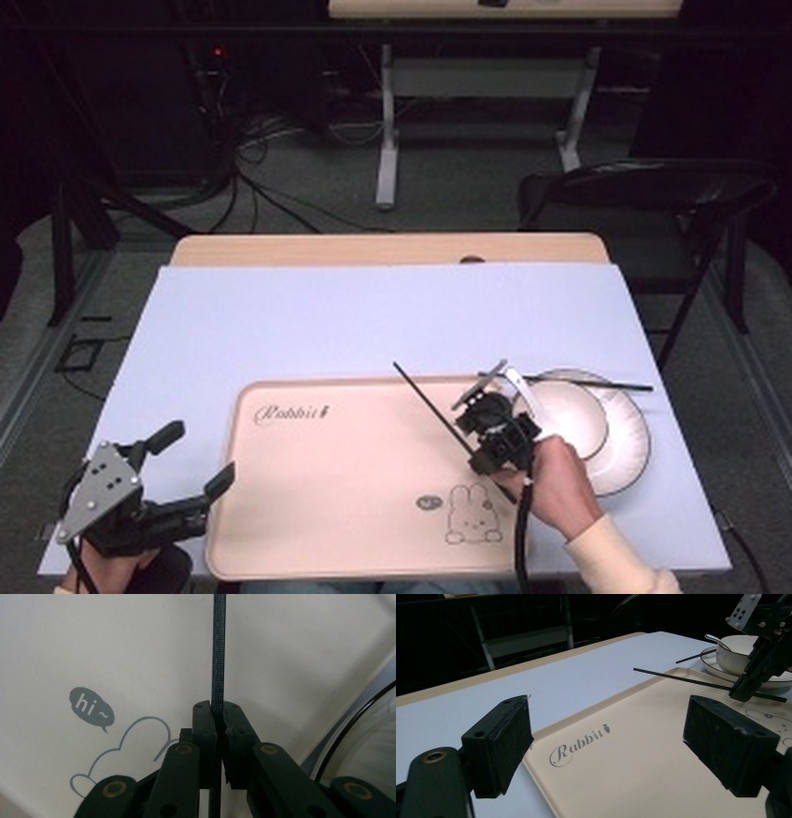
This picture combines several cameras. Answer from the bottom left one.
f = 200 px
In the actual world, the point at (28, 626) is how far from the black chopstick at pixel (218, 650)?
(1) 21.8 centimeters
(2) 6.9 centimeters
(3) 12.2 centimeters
(3)

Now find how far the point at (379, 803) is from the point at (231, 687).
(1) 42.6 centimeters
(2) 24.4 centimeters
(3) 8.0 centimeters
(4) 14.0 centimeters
(3)

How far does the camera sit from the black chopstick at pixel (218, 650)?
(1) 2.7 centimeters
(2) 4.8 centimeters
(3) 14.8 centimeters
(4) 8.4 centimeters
(4)

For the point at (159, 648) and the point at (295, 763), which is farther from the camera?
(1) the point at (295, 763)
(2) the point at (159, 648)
(2)

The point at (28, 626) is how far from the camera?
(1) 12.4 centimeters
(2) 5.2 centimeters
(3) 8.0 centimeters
(1)

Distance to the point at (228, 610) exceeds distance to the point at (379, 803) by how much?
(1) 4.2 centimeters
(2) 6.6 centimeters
(2)

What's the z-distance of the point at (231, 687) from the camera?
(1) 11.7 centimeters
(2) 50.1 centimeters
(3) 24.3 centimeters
(1)

